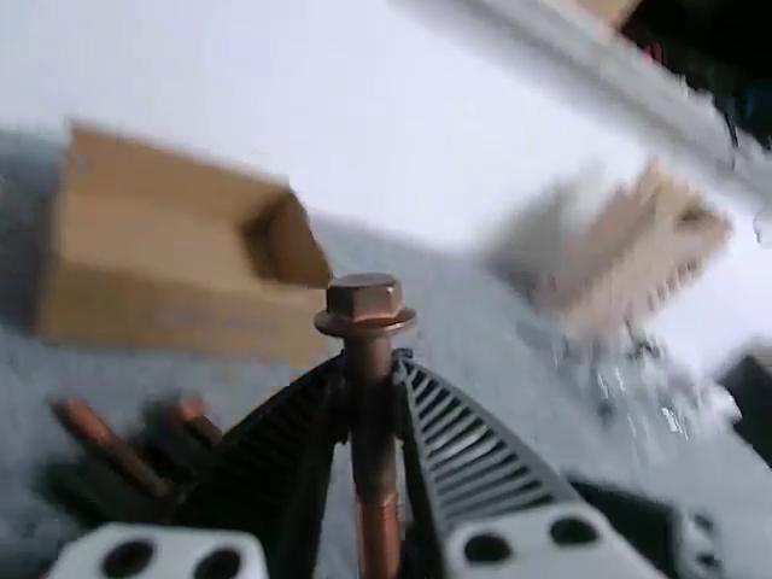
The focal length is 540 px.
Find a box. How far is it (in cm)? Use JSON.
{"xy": [181, 252], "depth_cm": 36.6}
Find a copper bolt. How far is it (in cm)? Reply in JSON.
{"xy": [74, 410], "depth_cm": 23.0}
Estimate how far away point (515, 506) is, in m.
0.077
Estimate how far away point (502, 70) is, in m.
0.518
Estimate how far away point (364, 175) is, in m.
0.520
